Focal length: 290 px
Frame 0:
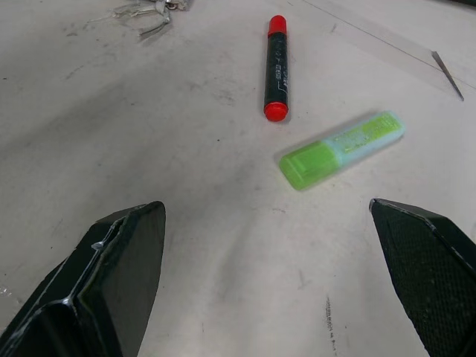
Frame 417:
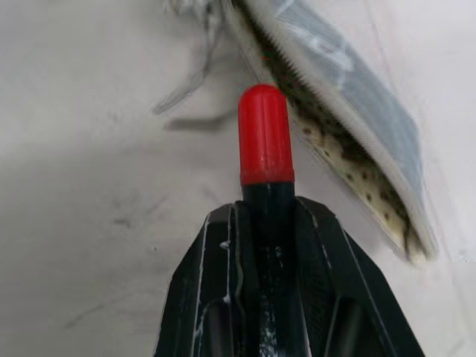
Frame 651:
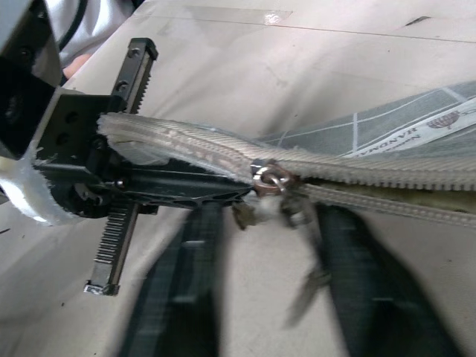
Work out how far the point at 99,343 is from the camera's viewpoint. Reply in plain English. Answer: In camera coordinates, the point at 99,343 has a depth of 0.184 meters.
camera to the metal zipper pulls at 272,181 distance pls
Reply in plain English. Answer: The distance from the camera to the metal zipper pulls at 272,181 is 0.081 meters.
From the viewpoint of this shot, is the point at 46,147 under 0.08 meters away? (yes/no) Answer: no
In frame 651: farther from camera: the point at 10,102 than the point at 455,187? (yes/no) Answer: yes
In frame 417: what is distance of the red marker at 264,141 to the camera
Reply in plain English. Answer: The red marker at 264,141 has a depth from the camera of 0.090 meters.
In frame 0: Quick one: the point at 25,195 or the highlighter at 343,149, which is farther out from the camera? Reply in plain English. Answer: Looking at the highlighter at 343,149 and the point at 25,195, the one further back is the highlighter at 343,149.
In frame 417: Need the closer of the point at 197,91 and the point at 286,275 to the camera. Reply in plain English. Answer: In the depth comparison of the point at 197,91 and the point at 286,275, the closer one is the point at 286,275.
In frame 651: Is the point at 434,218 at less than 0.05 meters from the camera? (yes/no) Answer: no
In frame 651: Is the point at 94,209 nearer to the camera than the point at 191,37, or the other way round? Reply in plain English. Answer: From the camera's viewpoint, the closer of the point at 191,37 and the point at 94,209 is the point at 94,209.
